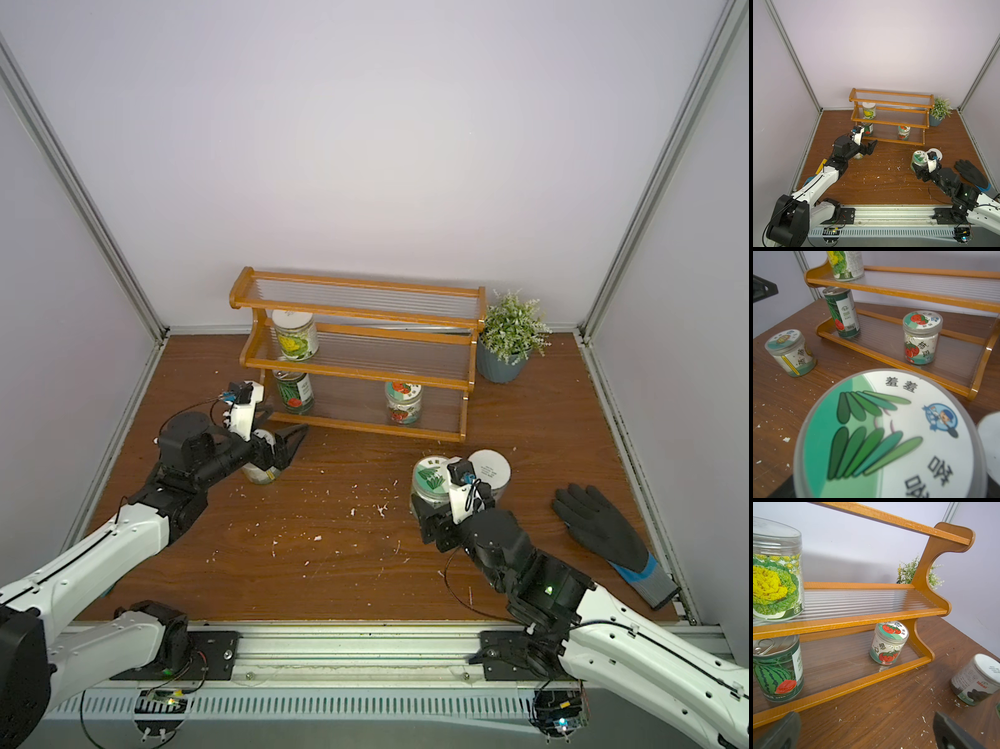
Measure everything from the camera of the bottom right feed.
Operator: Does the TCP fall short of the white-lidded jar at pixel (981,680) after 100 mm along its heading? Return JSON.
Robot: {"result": true}
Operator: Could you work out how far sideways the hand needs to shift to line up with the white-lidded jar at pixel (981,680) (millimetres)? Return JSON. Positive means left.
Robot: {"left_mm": -267}
